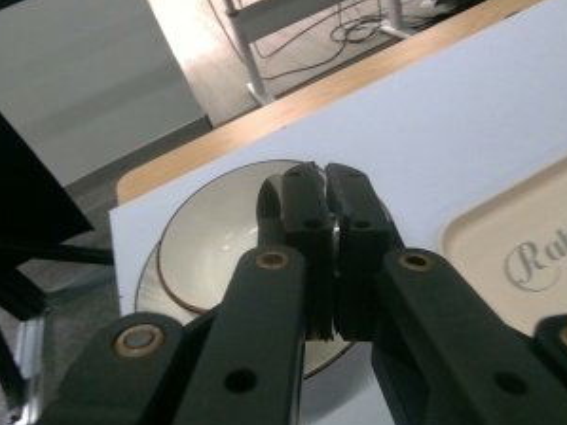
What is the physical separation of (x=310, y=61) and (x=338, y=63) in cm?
18.5

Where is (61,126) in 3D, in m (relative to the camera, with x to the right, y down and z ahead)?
(-0.837, -0.327, 1.557)

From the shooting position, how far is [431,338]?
0.193 ft

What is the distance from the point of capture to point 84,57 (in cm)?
147.5

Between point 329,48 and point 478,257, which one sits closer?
point 478,257

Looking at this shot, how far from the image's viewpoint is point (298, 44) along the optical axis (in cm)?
231.5

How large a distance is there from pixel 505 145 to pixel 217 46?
8.470 ft

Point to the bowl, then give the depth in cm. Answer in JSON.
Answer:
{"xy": [209, 232], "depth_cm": 27.3}

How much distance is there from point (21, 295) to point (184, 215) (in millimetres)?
1236

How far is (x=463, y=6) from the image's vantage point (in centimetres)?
193.2

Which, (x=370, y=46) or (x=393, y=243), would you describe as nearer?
(x=393, y=243)

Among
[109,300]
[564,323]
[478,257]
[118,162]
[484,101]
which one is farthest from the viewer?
[118,162]

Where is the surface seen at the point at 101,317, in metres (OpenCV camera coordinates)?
(-0.544, 0.315, 1.240)

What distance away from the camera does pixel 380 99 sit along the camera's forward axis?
42.8 cm

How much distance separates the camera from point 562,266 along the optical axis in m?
0.238

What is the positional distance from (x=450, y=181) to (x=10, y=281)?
1.309 meters

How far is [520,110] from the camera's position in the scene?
0.353 m

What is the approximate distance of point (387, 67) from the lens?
515 mm
